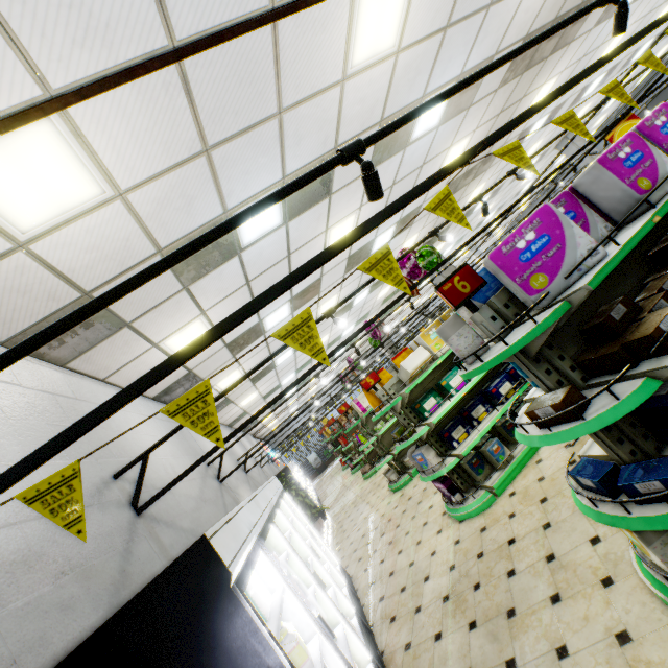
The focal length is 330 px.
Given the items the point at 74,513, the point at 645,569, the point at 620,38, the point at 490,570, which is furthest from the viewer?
the point at 620,38

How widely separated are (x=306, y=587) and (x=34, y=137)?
451 cm

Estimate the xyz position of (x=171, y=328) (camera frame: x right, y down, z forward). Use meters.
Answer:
(-2.52, -0.09, 5.19)

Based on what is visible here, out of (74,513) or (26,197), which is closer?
(74,513)

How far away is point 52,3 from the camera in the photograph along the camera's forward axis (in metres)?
1.86

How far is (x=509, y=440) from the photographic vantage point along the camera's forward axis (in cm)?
541

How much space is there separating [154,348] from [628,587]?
5.97 m

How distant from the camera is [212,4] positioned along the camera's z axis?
7.77 ft

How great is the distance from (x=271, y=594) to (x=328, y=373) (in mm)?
19953

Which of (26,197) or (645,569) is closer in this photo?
(645,569)

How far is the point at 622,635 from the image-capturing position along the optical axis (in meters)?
2.21

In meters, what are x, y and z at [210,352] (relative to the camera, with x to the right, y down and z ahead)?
(-2.54, 0.37, 6.86)

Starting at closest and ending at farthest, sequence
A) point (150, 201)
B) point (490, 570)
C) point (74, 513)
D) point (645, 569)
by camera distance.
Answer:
1. point (74, 513)
2. point (645, 569)
3. point (150, 201)
4. point (490, 570)

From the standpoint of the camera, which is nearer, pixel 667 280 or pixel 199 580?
pixel 199 580

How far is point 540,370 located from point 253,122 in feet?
11.2

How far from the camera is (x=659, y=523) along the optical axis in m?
1.83

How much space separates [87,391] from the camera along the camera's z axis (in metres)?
4.31

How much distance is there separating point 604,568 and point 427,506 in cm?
382

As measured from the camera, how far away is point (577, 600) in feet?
8.63

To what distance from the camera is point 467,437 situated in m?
4.95

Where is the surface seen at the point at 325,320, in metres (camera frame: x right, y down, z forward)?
(-0.30, -0.44, 11.31)

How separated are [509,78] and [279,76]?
6.01m

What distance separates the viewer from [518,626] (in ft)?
9.27
